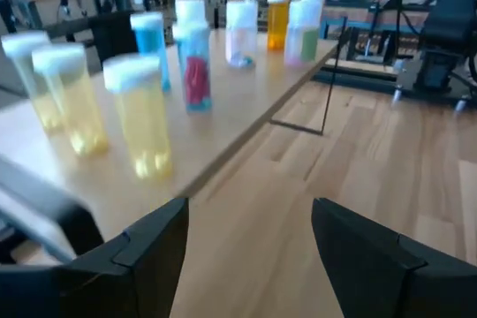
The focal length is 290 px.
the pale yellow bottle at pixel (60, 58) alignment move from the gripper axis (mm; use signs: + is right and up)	-99, +55
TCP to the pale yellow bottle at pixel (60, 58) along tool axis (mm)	61
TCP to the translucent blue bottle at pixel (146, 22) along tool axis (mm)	158
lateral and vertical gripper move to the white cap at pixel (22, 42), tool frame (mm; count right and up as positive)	-139, +65
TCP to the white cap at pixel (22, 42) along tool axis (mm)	93
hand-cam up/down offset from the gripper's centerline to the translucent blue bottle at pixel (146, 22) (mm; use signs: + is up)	+83
